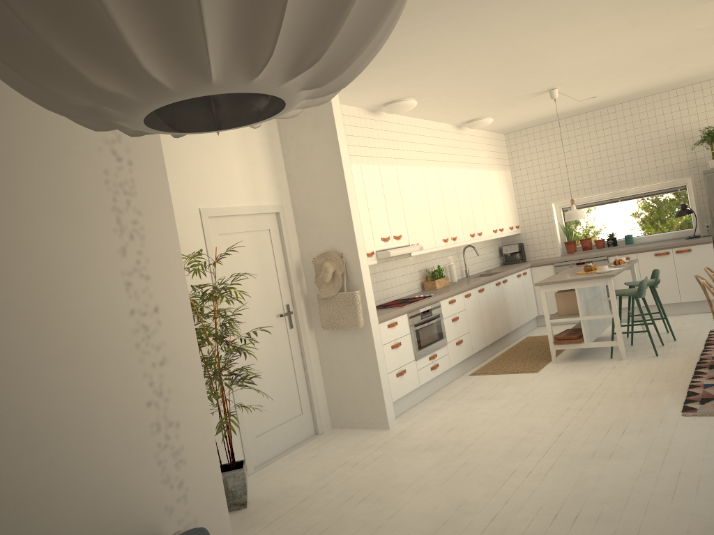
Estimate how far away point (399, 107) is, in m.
6.079
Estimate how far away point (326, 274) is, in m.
5.207
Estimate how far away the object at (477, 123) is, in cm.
785.5
